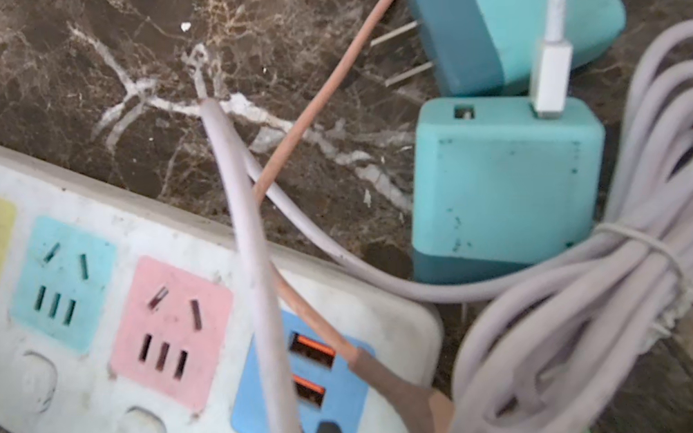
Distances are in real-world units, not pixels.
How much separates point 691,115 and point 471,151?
0.176 ft

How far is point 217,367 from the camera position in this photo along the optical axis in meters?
0.13

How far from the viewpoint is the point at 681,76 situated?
12.0cm

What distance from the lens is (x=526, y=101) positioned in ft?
0.39

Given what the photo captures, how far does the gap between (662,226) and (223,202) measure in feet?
0.42

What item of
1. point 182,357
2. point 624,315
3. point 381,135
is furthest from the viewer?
point 381,135

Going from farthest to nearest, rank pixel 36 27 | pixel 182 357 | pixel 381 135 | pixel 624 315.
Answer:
pixel 36 27
pixel 381 135
pixel 182 357
pixel 624 315

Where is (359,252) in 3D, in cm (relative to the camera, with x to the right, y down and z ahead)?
(0.4, 1.1, 15.5)

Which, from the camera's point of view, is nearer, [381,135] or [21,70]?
[381,135]

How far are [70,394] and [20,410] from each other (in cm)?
2.1

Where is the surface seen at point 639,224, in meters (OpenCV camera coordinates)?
(0.063, 0.001, 0.108)

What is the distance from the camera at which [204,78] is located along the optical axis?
0.17m

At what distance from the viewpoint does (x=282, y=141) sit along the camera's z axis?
15.0cm

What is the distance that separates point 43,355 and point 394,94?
13.8cm

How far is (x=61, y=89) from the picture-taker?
18.2 cm

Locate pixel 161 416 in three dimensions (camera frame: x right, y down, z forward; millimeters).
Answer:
(-54, 54, 134)

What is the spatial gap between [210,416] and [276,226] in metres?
0.06

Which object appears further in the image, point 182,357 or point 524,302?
point 182,357

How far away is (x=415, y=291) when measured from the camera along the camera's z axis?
0.13 metres

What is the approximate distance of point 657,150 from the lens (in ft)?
0.37

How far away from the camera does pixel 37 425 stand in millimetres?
142

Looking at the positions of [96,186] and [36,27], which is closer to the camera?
[96,186]

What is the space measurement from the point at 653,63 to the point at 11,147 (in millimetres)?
232
